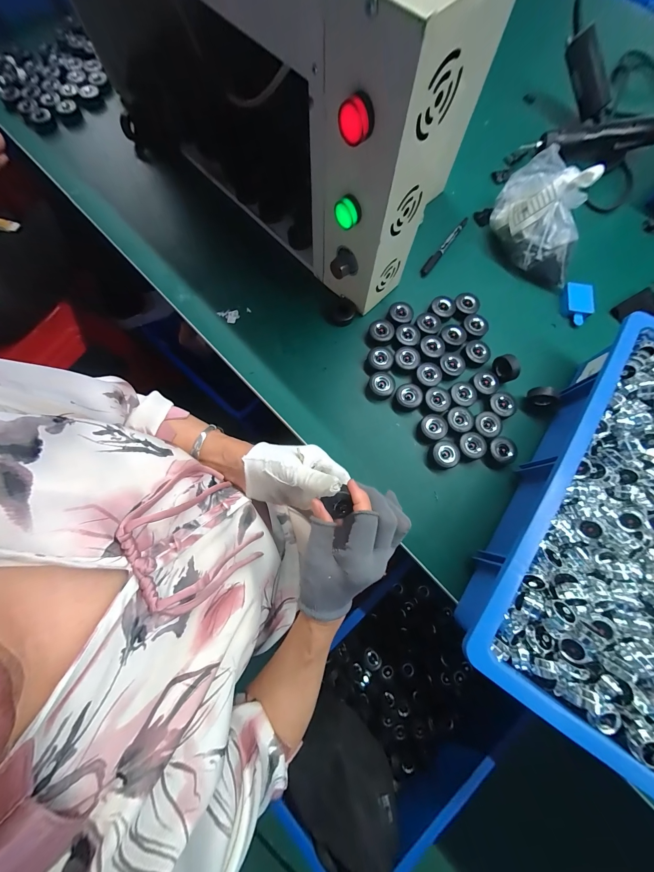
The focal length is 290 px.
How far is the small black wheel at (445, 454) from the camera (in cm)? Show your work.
Edges: (429, 454), (460, 454)
Physical span ~ 4.3 cm
Apparent span = 460 - 429 = 31 px
Distance from the camera = focal length * physical span / apparent span = 290 * 4.3 / 31 = 40.2 cm
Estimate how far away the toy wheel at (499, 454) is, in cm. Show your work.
Edges: (485, 454), (517, 454)
Physical span ~ 4.3 cm
Apparent span = 517 - 485 = 32 px
Distance from the camera = focal length * physical span / apparent span = 290 * 4.3 / 32 = 39.0 cm
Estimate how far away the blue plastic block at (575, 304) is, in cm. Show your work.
Edges: (577, 282), (577, 327)
Physical span ~ 7.0 cm
Apparent span = 327 - 282 = 45 px
Distance from the camera = focal length * physical span / apparent span = 290 * 7.0 / 45 = 45.1 cm
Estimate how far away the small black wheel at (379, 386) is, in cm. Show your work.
Edges: (366, 386), (395, 386)
Physical span ~ 4.2 cm
Apparent span = 395 - 366 = 29 px
Distance from the camera = focal length * physical span / apparent span = 290 * 4.2 / 29 = 42.0 cm
